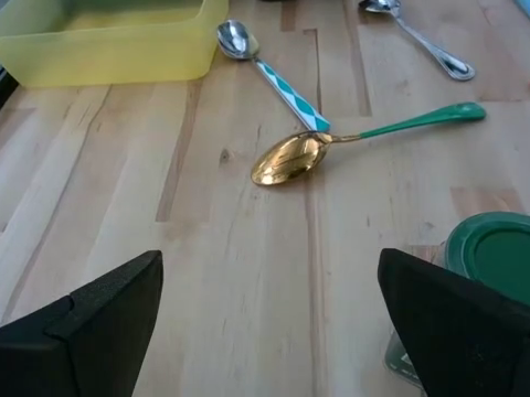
Q: Taking x as the pixel column, increasing rightward, which object would argmin over x return: the teal-handled spoon at <294, 156> or the green handle at <463, 111>?
A: the teal-handled spoon
Q: If the photo were rotated 180 degrees, would the green handle at <463, 111> be to the right or left of the teal-handled spoon at <294, 156>?
A: left
Q: In top-left-origin pixel coordinates, is the y of the green-lidded spice jar at <505, 249> minus the y of the teal-handled spoon at <294, 156> negative or positive?
A: positive
Q: If the green-lidded spice jar at <505, 249> were moved to the opposite side of the gripper, would it then be to the left of the gripper from the camera's view?
A: yes
Q: Moving the yellow bin at <61, 42> the least distance sideways to touch a side border, which border, right or left, would it touch?
A: left
Q: From the camera's view, is it false that the green-lidded spice jar at <505, 249> is to the left of the gripper?
A: yes
